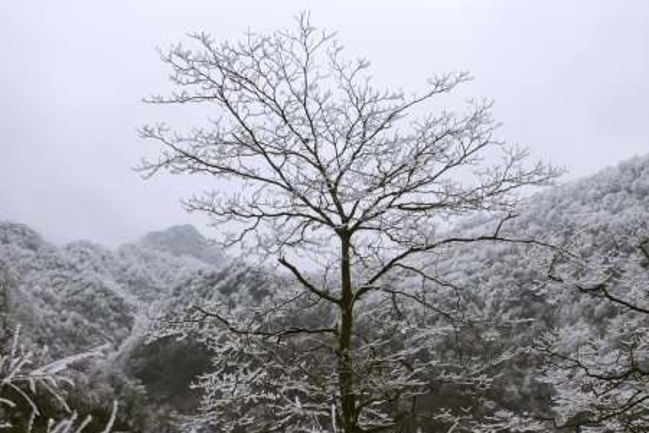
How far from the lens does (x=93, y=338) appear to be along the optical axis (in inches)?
1129

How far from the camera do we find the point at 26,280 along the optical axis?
110ft

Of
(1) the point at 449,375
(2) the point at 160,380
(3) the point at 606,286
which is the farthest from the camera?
(2) the point at 160,380

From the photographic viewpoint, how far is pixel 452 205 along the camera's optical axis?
18.3 ft

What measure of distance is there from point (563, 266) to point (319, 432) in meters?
3.77

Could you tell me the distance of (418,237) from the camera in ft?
19.1

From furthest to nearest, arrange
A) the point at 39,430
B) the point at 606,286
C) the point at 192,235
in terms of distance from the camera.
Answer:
the point at 192,235 > the point at 39,430 > the point at 606,286

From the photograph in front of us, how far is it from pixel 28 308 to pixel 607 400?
14885mm

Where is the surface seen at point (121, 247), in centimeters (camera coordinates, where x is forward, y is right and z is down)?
(5790, -1944, 308)

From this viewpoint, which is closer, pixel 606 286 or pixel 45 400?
pixel 606 286

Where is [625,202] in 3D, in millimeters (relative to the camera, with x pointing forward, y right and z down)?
(35105, 19024, -871)

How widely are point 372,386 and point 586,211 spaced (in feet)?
116

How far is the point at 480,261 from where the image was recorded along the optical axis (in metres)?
34.0

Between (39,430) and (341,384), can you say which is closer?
(341,384)

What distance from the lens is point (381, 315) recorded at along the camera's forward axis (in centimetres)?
640

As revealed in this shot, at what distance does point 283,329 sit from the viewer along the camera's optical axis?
19.0 ft

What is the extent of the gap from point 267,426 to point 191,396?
2536 centimetres

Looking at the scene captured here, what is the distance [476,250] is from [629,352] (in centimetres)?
3064

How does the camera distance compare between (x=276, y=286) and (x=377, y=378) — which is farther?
(x=276, y=286)

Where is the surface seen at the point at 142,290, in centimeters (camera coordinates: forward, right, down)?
(4695, -1428, 592)

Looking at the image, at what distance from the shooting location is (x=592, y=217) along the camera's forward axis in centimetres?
3439

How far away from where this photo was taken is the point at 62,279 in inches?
1603

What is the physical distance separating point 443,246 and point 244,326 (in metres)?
2.23
